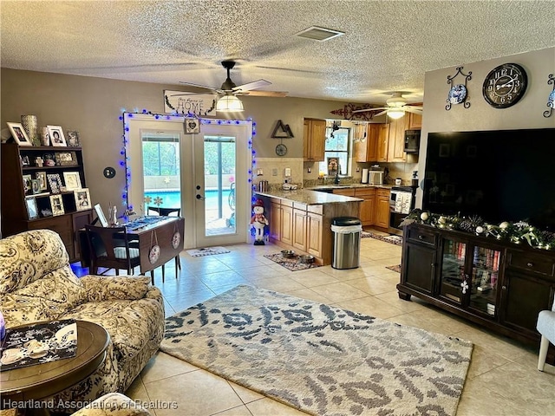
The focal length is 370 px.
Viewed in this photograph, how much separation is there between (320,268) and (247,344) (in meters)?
2.36

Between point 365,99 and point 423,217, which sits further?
point 365,99

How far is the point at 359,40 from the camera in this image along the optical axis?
10.5 feet

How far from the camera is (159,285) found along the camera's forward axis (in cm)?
455

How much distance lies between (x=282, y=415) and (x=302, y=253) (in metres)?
3.56

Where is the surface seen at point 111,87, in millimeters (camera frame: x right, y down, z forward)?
(-2340, -1705, 5172)

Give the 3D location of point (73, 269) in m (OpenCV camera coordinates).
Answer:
(-2.71, 0.81, 4.88)

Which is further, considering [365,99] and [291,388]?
[365,99]

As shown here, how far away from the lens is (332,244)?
17.8 ft

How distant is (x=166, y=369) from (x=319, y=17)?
285 cm

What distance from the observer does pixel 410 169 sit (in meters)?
7.89

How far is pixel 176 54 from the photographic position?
3695 millimetres

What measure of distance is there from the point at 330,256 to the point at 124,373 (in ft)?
11.8

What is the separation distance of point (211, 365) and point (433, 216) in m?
2.62

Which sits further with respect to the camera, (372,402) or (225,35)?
(225,35)

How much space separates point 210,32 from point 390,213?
5.57 m

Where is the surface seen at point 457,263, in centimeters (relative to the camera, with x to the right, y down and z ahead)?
(178, 55, 362)

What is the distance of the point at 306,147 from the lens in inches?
284

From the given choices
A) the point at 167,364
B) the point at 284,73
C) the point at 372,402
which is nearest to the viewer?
the point at 372,402

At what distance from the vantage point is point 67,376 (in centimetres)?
168

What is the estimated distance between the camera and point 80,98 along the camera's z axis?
16.4 ft

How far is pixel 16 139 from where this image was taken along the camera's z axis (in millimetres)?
4184

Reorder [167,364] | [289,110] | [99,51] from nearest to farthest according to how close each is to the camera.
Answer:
[167,364]
[99,51]
[289,110]
